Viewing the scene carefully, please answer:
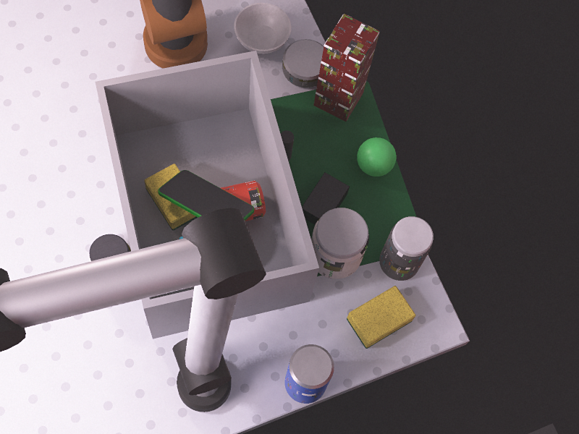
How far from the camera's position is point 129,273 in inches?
34.73

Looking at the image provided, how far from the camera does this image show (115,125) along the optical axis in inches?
60.87

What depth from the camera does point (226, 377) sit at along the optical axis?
1.262 metres

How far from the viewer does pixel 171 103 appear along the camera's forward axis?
152.6 centimetres

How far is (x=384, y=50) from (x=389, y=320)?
1.324 meters

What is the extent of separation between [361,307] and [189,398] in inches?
12.04

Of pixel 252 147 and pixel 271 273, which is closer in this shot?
pixel 271 273

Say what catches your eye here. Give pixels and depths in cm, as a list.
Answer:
- jar (406,248): 139.5 cm
- bowl (262,27): 167.9 cm

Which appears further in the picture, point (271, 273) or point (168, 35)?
point (168, 35)

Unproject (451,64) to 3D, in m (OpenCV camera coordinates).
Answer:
(0.464, -0.435, 2.600)

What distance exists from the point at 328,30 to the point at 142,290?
6.074ft

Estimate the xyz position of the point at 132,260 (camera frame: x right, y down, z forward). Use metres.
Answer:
(-0.153, 0.042, 0.888)

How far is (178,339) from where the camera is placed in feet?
4.766

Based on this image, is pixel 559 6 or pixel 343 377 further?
pixel 559 6

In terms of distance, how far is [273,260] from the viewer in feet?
4.953

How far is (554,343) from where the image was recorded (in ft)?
7.567

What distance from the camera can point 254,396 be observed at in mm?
1426

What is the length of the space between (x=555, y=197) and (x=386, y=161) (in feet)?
3.562
